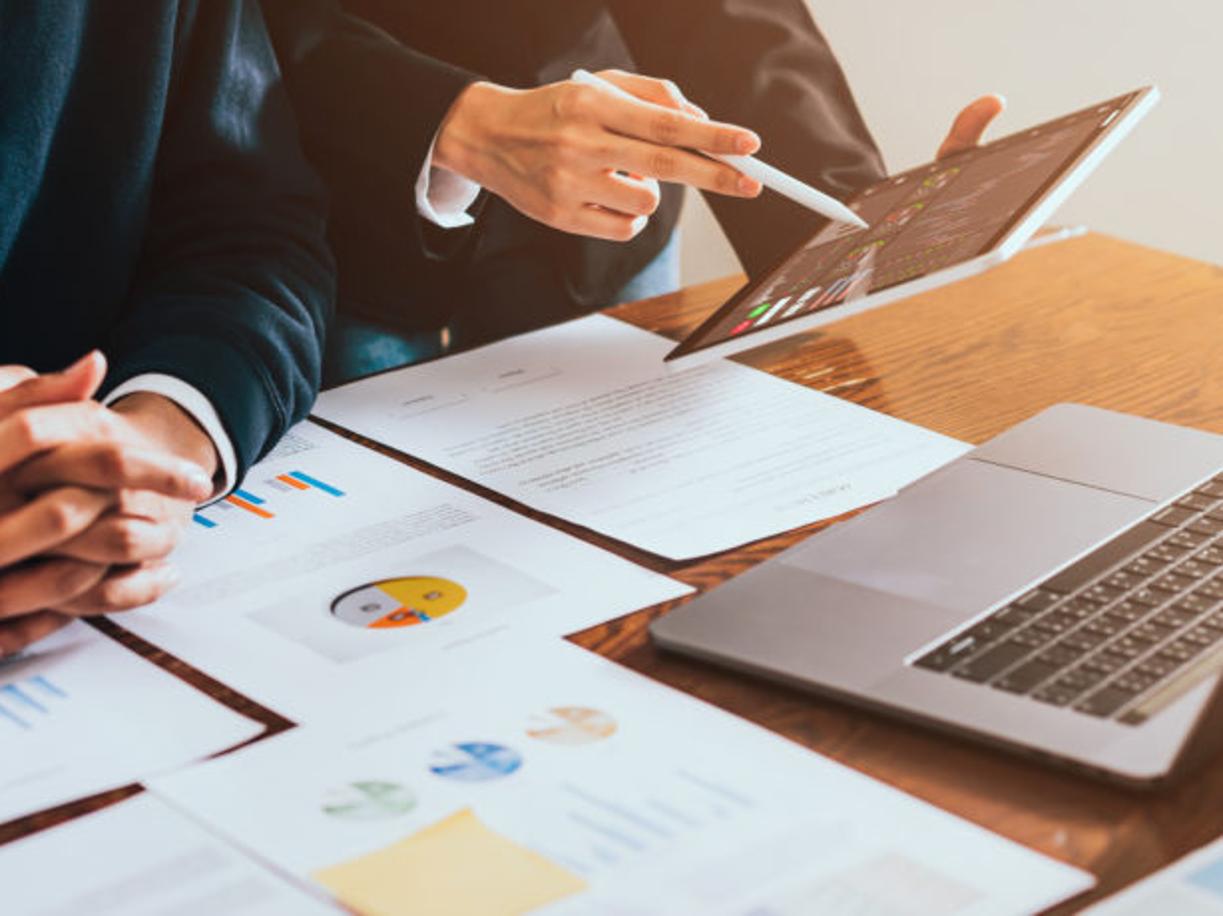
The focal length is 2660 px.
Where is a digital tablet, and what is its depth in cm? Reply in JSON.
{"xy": [921, 229], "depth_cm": 114.9}
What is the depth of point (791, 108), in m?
1.425
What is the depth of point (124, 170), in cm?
118.3
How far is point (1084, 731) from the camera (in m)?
0.862
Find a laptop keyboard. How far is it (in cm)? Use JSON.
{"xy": [1136, 604], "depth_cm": 92.9}
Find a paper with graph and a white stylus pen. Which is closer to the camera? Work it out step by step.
Paper with graph: at (369, 580), depth ≈ 100.4 cm
White stylus pen: at (757, 170), depth ≈ 117.6 cm
Depths: 100.4 < 117.6
Closer to the camera: paper with graph
